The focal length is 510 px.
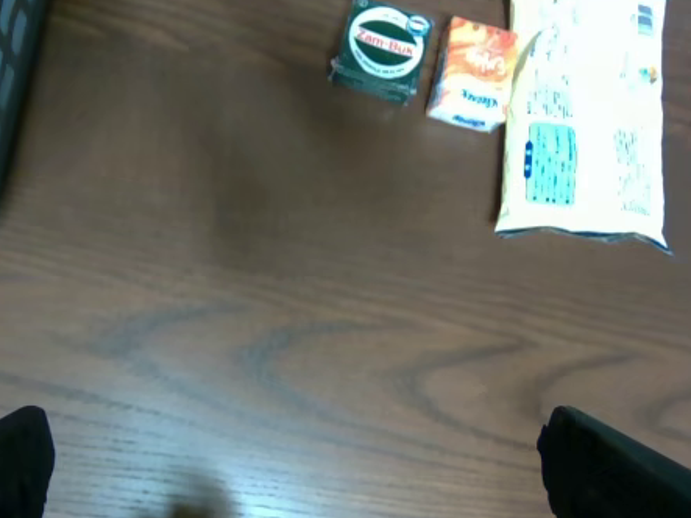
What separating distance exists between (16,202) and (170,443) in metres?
0.193

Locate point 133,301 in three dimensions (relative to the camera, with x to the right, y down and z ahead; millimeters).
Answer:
(-144, 29, 329)

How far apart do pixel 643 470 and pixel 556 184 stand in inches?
12.82

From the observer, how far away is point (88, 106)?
339 millimetres

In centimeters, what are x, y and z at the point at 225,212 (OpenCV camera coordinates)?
(-8.5, -3.2, 35.1)

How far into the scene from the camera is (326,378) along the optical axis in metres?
0.352

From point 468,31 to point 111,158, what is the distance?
272 mm

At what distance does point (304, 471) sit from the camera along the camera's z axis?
340 millimetres

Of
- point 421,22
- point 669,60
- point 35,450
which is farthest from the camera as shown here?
point 669,60

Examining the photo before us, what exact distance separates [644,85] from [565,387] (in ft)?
0.763

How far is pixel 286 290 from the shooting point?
1.159 ft

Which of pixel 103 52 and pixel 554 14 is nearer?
pixel 103 52

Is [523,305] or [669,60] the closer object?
[523,305]

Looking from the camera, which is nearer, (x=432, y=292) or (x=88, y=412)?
(x=88, y=412)

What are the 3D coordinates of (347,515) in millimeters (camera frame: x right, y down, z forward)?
(0, 174, 343)

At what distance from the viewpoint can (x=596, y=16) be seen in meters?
0.395

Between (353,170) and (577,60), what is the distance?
18.5cm

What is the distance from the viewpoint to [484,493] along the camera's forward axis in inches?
14.41

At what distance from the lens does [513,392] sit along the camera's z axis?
0.381m

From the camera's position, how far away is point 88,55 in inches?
13.52

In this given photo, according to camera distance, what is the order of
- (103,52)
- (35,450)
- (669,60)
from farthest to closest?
(669,60) → (103,52) → (35,450)

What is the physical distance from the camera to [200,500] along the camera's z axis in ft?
1.060

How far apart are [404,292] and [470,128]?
0.137 meters
